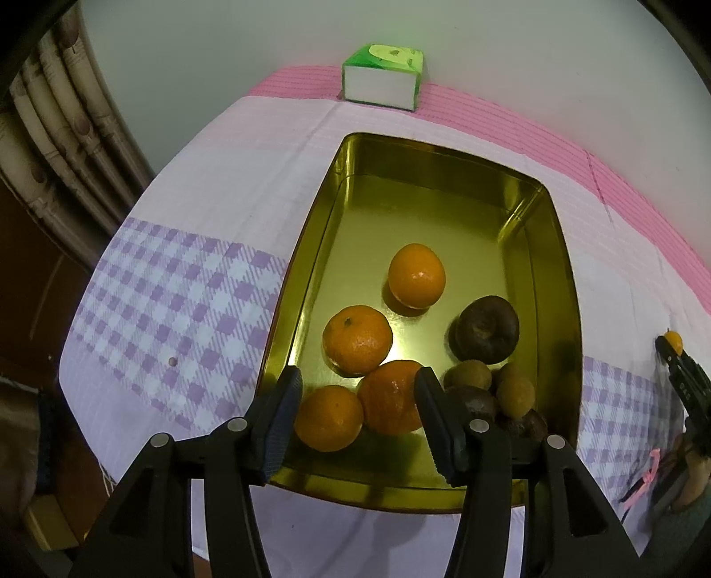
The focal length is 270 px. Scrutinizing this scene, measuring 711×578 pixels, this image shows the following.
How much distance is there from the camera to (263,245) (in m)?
0.193

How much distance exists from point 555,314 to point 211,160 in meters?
0.347

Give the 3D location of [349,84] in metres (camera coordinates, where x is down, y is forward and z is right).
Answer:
(-0.272, 0.263, -0.009)

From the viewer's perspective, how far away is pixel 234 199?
0.212m

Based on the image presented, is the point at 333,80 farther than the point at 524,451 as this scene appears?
Yes

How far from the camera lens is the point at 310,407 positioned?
12.2cm

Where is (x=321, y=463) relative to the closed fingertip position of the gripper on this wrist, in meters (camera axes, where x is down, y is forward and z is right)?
(0.060, 0.007, -0.020)

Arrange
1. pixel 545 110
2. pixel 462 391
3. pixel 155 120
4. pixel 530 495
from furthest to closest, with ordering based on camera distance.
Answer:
pixel 155 120 > pixel 545 110 > pixel 462 391 > pixel 530 495

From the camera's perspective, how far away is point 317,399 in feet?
0.407

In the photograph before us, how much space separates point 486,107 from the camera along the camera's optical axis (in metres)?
0.308

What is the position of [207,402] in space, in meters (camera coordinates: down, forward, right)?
(0.065, 0.149, -0.096)

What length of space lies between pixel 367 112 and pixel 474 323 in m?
0.278

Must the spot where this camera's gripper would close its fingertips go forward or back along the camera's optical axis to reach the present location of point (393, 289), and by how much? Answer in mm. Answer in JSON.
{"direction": "forward", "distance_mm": 32}

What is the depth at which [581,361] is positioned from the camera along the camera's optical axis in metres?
0.117

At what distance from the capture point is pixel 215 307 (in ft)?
0.567

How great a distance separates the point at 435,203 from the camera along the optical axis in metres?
0.215

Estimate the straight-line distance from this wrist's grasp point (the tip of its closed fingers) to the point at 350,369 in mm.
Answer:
11

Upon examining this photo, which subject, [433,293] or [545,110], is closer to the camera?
[433,293]

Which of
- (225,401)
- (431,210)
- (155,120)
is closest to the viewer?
(225,401)

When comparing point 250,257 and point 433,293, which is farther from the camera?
point 250,257

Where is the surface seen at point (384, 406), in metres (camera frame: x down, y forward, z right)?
(0.052, 0.127, 0.014)

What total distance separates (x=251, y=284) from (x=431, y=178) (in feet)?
0.552

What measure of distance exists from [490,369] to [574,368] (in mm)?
59

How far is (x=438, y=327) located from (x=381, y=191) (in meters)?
0.122

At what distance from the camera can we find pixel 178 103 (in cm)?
44.4

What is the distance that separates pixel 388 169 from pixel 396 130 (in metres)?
0.097

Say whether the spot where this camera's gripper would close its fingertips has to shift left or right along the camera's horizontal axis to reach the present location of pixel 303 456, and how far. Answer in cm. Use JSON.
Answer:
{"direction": "left", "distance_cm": 3.1}
